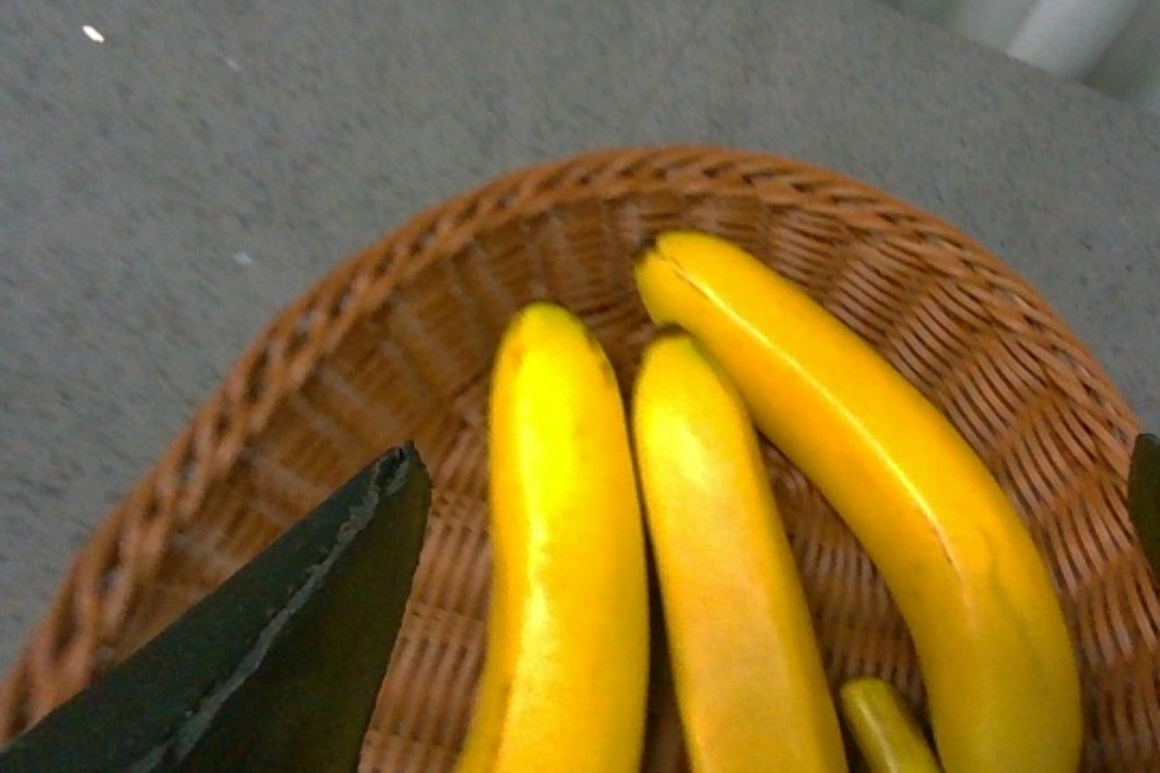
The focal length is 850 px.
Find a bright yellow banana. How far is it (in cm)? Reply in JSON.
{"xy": [562, 688], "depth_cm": 19.3}
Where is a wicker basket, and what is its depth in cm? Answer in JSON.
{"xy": [372, 366], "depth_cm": 22.9}
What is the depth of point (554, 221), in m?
0.256
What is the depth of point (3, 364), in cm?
25.4
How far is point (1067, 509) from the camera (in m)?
0.246
